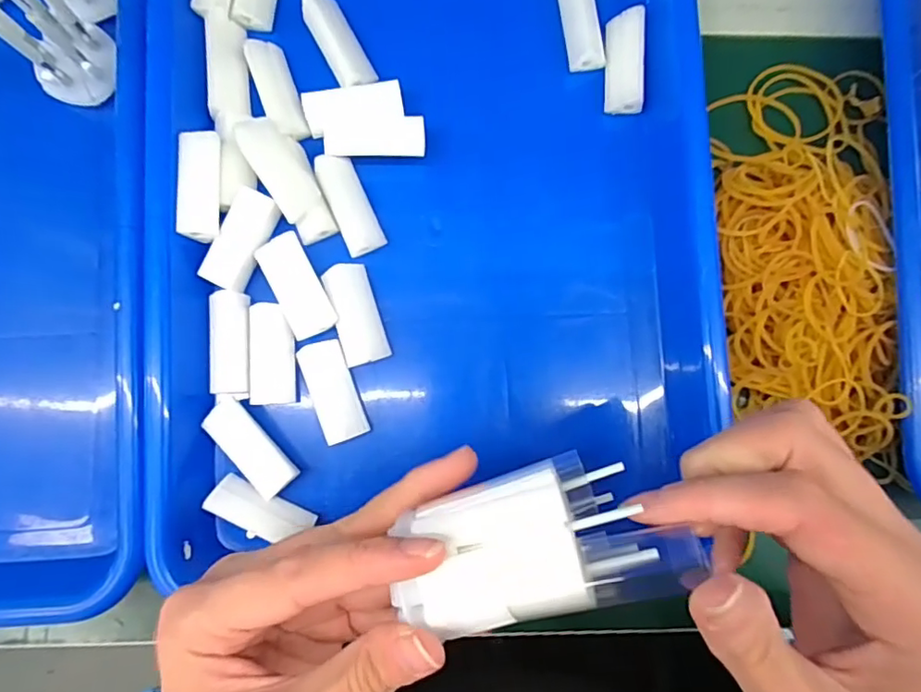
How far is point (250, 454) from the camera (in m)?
0.24
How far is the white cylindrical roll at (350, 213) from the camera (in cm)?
25.5
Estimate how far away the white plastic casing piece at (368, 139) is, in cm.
25.6
